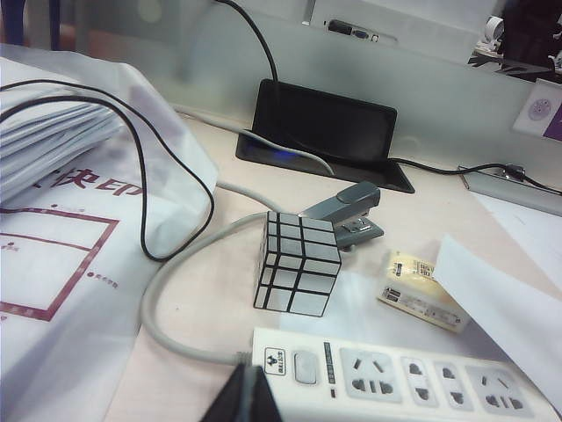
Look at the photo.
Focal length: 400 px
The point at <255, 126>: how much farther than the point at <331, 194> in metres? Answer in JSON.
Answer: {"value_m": 0.113}
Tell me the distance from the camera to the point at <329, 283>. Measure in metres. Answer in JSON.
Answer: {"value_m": 0.305}
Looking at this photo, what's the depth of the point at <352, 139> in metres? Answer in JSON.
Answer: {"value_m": 0.640}
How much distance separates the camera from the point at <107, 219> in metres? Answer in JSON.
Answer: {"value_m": 0.307}
